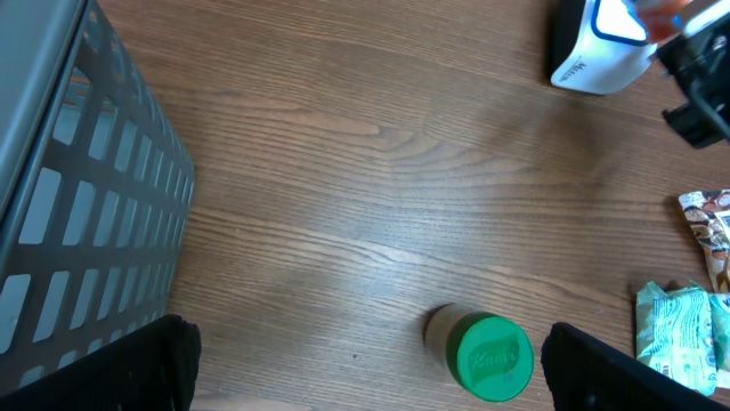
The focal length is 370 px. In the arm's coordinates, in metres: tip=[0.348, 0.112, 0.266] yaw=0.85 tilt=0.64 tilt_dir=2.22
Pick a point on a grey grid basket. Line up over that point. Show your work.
Grey grid basket: at (97, 184)
Where the gripper would land: (323, 286)
Offset right in the image ≈ -0.104 m
Offset up in the image ≈ 0.051 m
Image right, in the arm's axes = (cos(yaw), sin(yaw)) = (cos(0.85), sin(0.85)) = (0.660, 0.751)
Image up, in the arm's axes = (-sin(yaw), cos(yaw)) = (-0.751, 0.660)
Move = offset right * image right + offset up * image up = -0.104 * (0.660, 0.751) + 0.051 * (-0.751, 0.660) = (-0.107, -0.044) m
Goal = tip + move = (0.348, 0.112) + (-0.107, -0.044) = (0.241, 0.068) m
Length of the move = sqrt((-0.107)^2 + (-0.044)^2) = 0.116 m
Lined up to begin with (within 0.02 m)? 0.116 >= 0.02, so no
